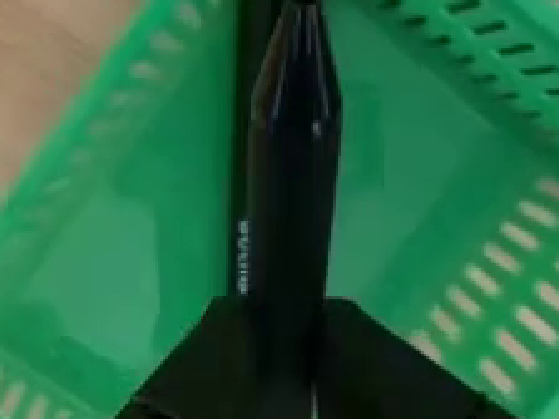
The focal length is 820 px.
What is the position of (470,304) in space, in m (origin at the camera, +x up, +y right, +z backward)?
(-0.024, 0.048, -0.212)

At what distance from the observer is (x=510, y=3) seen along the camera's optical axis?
0.152m

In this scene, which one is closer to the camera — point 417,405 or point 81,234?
point 417,405

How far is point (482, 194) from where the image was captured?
216 mm

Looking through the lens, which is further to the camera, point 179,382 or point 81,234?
point 81,234

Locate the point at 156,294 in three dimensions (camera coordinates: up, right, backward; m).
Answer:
(-0.022, -0.032, -0.210)

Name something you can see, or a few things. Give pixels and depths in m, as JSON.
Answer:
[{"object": "green bin", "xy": [497, 259], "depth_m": 0.213}, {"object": "black pen", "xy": [279, 237], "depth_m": 0.096}]

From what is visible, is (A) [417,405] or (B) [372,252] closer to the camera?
(A) [417,405]

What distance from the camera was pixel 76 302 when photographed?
20.7cm

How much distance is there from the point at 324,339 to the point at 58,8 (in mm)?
130

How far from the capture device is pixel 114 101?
0.513ft

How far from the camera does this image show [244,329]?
9.4 cm

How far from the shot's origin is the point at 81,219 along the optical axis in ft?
0.661

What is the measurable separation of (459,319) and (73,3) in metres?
0.125

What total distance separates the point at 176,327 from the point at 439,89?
9.1 cm

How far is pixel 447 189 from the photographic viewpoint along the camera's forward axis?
0.215m

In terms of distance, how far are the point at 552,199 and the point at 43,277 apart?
0.129m

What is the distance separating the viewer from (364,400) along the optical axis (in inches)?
3.27
